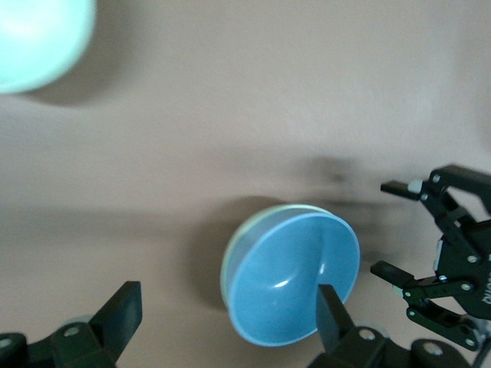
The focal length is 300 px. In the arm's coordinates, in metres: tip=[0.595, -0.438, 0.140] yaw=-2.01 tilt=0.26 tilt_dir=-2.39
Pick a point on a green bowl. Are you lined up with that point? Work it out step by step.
Green bowl: at (227, 264)
Where the gripper would land: (204, 225)
Error right in the picture ≈ 0.013 m
Error up in the picture ≈ -0.019 m
Picture right, in the arm's axes = (cos(yaw), sin(yaw)) = (cos(-2.01), sin(-2.01)) = (-0.425, -0.905)
Picture up, in the arm's axes = (-sin(yaw), cos(yaw)) = (0.905, -0.425)
Move = error right · picture right + error up · picture up = 0.013 · (-0.425, -0.905) + (-0.019) · (0.905, -0.425) = (-0.023, -0.004) m
New position = tip + move = (0.595, -0.438) + (-0.023, -0.004) = (0.572, -0.442) m
Distance to move = √((-0.023)² + (-0.004)²) = 0.023 m
Lined up (within 0.02 m)? 0.023 ≥ 0.02, so no
